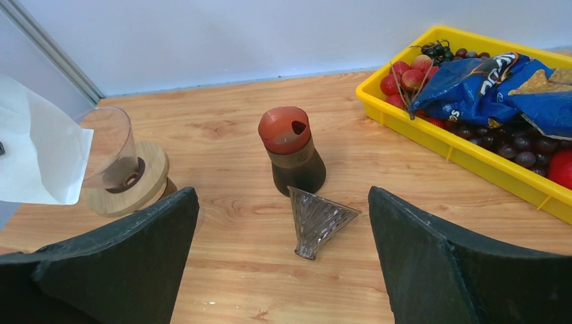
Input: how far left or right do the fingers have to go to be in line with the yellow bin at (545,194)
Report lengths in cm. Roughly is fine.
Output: Right by 33 cm
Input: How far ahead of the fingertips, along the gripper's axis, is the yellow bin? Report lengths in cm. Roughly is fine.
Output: ~11 cm
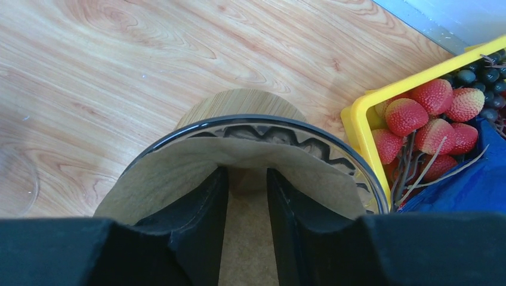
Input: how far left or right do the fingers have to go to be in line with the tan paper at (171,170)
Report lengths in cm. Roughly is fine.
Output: Left by 3 cm
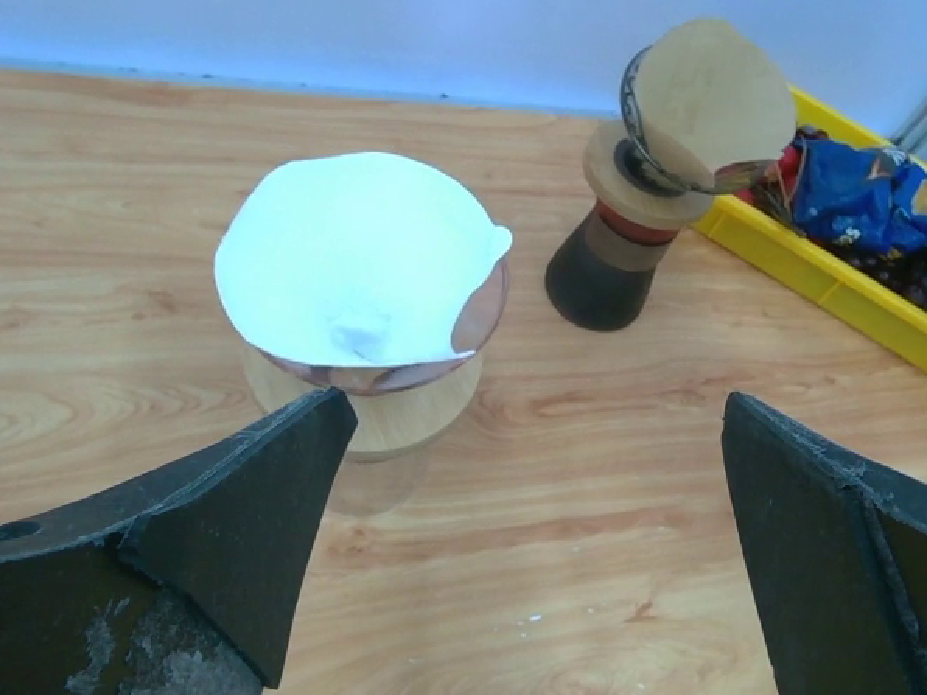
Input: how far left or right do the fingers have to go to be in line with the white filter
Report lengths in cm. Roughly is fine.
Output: Left by 7 cm
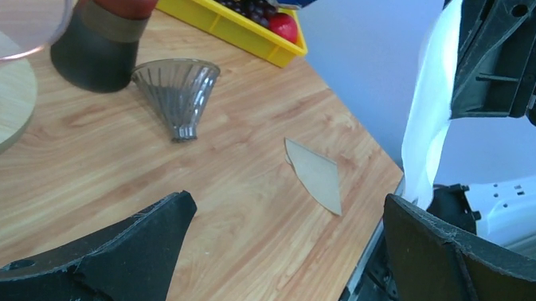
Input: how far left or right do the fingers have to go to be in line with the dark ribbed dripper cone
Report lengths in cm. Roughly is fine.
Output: Left by 12 cm
